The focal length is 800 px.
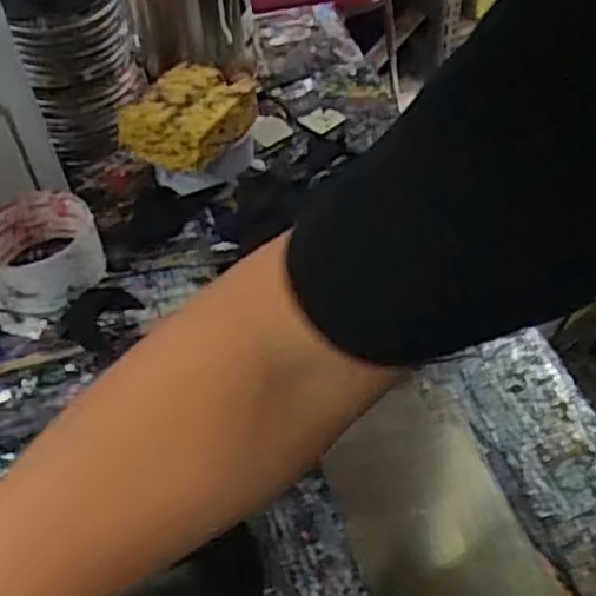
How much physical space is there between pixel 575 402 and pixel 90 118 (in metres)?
0.440

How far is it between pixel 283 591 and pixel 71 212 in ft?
1.087

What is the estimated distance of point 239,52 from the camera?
775mm

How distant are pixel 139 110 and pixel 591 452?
1.268ft

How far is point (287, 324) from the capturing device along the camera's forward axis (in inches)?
12.89

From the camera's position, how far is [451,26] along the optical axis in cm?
205.3

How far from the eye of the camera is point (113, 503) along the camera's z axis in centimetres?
32.6

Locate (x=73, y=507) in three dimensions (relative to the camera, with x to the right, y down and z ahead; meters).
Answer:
(-0.088, 0.082, 0.322)

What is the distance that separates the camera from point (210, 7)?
72.0cm

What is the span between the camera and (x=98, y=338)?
0.562 metres

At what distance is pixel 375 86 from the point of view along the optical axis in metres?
0.771

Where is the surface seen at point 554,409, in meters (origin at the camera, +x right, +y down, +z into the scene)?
(0.167, 0.072, 0.509)

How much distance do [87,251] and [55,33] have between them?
0.177m

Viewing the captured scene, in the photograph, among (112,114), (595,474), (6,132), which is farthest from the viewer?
(112,114)

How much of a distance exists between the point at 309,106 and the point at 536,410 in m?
0.381

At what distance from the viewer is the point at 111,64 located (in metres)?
0.646

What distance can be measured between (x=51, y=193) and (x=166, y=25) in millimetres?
227

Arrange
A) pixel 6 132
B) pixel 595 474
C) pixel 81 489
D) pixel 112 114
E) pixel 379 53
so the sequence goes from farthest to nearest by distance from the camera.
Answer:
1. pixel 379 53
2. pixel 112 114
3. pixel 6 132
4. pixel 595 474
5. pixel 81 489

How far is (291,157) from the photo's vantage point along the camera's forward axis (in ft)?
2.300

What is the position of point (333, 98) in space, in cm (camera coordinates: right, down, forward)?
(3.5, -19.2, 76.3)

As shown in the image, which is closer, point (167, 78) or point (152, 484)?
point (152, 484)

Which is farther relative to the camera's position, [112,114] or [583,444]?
[112,114]

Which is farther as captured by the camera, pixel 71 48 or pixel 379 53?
pixel 379 53
